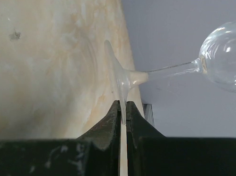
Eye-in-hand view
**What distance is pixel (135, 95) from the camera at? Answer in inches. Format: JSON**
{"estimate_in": 13.7}

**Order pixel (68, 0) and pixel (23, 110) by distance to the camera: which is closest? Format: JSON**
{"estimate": "pixel (23, 110)"}

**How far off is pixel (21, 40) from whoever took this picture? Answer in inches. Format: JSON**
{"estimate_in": 3.9}

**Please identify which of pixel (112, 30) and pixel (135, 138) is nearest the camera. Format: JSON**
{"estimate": "pixel (135, 138)"}

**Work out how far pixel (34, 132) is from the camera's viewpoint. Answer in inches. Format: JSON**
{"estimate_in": 4.4}

